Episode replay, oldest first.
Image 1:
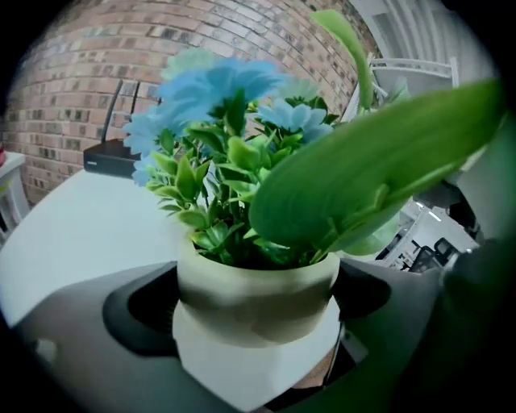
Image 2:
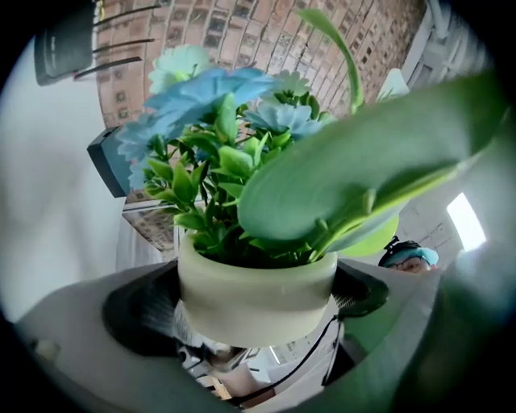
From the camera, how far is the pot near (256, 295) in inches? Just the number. 2.2
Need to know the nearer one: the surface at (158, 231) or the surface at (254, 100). surface at (254, 100)
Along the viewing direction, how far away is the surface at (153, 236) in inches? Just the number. 34.8
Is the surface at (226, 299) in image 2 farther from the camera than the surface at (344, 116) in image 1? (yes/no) no
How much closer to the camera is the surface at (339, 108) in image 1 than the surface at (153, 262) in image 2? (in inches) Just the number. 12.0
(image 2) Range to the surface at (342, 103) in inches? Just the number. 20.3
